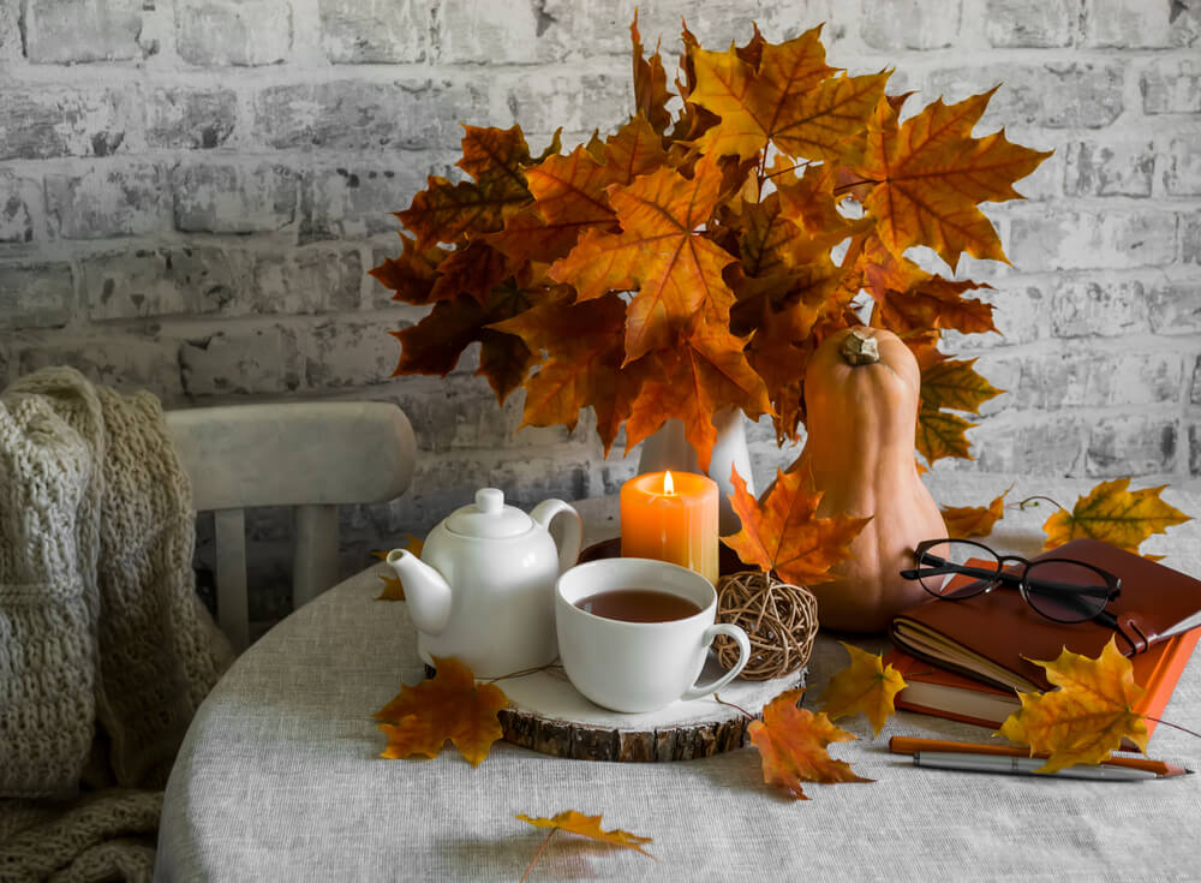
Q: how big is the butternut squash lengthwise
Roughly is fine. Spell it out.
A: twenty centimetres
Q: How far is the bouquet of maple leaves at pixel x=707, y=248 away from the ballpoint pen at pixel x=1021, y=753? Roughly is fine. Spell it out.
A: thirty-six centimetres
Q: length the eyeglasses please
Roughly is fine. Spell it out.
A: fourteen centimetres
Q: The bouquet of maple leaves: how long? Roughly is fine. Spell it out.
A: forty-three centimetres
